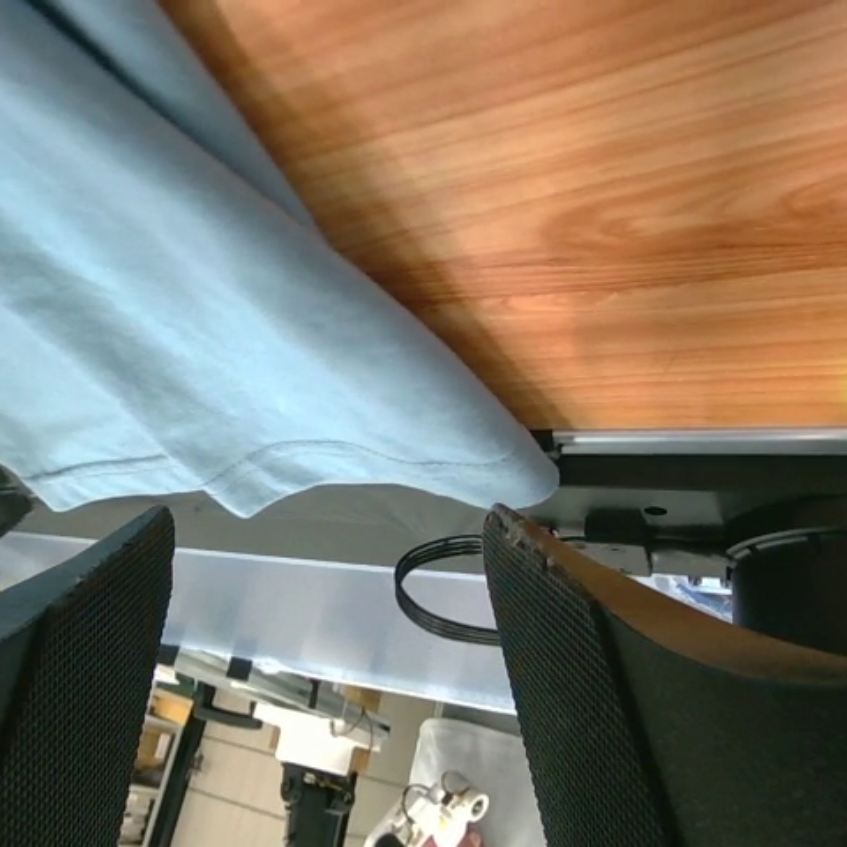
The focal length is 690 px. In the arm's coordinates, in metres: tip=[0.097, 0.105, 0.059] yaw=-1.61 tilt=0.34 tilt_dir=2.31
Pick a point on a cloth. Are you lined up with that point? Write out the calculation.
Cloth: pixel (43, 239)
Going straight down, the gripper lands at: (362, 388)
Error right in the image ~ -0.082 m
Error up in the image ~ 0.018 m
Image right, in the arm's axes = (cos(yaw), sin(yaw)) = (cos(-1.61), sin(-1.61)) = (-0.039, -0.999)
Image up, in the arm's axes = (-sin(yaw), cos(yaw)) = (0.999, -0.039)
Move = error right * image right + error up * image up = -0.082 * (-0.039, -0.999) + 0.018 * (0.999, -0.039) = (0.021, 0.081) m
Target = tip + move = (0.097, 0.105) + (0.021, 0.081) = (0.118, 0.186) m
Distance to move = sqrt(0.021**2 + 0.081**2) = 0.084 m
Lined up (within 0.02 m)? 0.084 >= 0.02, so no
